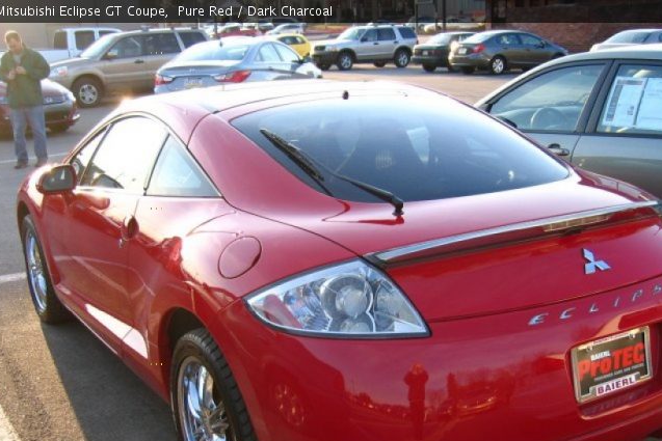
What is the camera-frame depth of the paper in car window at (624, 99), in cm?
543.4
